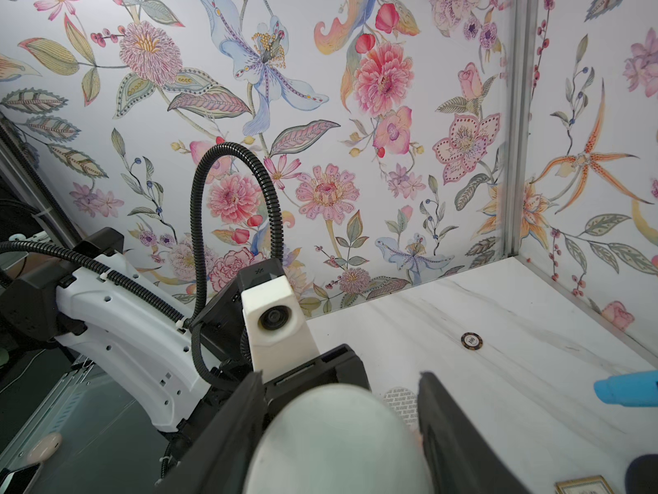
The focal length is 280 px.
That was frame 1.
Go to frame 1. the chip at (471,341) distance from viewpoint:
57 centimeters
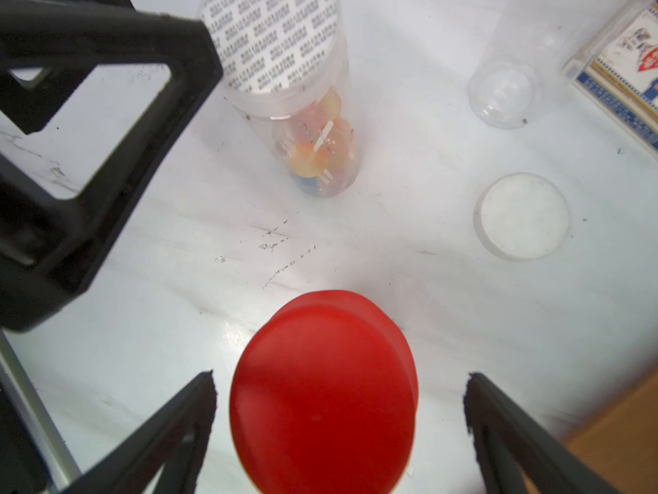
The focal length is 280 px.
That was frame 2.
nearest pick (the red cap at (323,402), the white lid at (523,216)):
The red cap
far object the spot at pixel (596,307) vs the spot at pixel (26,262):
The spot at pixel (596,307)
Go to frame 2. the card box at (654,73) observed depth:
17 centimeters
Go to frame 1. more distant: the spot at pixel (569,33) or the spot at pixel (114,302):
The spot at pixel (569,33)
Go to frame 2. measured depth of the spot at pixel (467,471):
17 centimeters
